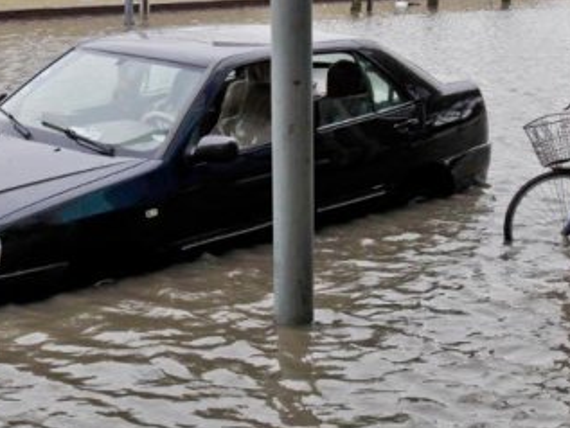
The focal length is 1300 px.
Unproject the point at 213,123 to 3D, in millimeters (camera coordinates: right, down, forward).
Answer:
(-402, -508, 7276)

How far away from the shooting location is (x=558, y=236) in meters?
8.26

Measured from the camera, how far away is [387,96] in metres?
8.55

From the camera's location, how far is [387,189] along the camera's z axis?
28.4 ft

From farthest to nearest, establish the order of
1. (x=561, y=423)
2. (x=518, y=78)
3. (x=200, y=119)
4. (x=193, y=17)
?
(x=193, y=17) > (x=518, y=78) > (x=200, y=119) > (x=561, y=423)

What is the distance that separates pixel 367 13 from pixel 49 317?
2587 centimetres

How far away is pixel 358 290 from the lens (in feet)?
23.1

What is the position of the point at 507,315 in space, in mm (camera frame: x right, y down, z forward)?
(1118, 510, 6605)

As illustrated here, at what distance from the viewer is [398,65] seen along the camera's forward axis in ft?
28.7

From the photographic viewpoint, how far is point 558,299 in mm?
6895

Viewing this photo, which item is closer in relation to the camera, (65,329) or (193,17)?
(65,329)

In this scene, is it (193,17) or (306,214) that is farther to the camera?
(193,17)

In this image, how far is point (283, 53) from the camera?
5902 mm

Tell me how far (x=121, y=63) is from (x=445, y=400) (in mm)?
3375

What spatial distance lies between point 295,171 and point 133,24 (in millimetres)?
21443

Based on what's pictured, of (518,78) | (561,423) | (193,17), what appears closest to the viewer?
(561,423)

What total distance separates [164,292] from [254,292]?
1.58 ft

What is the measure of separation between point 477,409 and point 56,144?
302 cm

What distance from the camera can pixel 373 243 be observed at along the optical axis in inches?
317

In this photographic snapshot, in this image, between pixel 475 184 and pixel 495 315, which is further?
pixel 475 184

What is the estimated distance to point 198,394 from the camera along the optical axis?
5.40 metres

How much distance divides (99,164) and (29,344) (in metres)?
1.28

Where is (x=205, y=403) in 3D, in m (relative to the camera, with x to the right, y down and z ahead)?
(-0.32, 0.77, 5.29)
